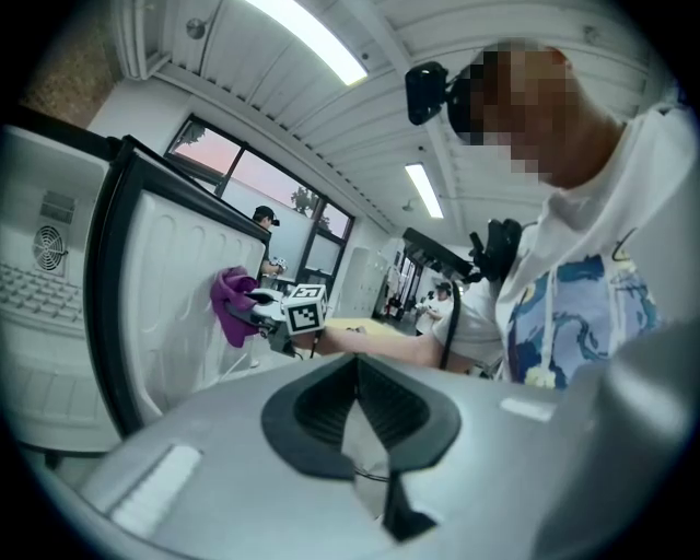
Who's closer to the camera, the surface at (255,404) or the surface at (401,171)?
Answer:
The surface at (255,404).
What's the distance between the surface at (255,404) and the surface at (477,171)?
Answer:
2.19 meters.
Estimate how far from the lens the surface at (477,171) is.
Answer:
1.32 meters.
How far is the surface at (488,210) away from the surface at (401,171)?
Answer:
1.34 meters.
